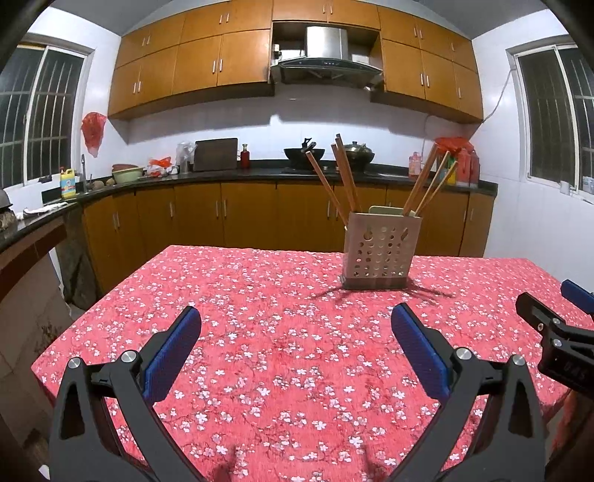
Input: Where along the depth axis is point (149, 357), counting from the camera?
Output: 66 millimeters
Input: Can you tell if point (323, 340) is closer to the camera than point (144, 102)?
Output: yes
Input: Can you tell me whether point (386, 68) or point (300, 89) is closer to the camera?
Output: point (386, 68)
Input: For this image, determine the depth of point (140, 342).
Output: 239 millimeters
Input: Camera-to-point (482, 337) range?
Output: 247 millimeters
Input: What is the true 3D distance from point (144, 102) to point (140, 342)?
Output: 2101 millimeters
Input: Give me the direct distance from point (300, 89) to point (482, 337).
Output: 2158 millimeters
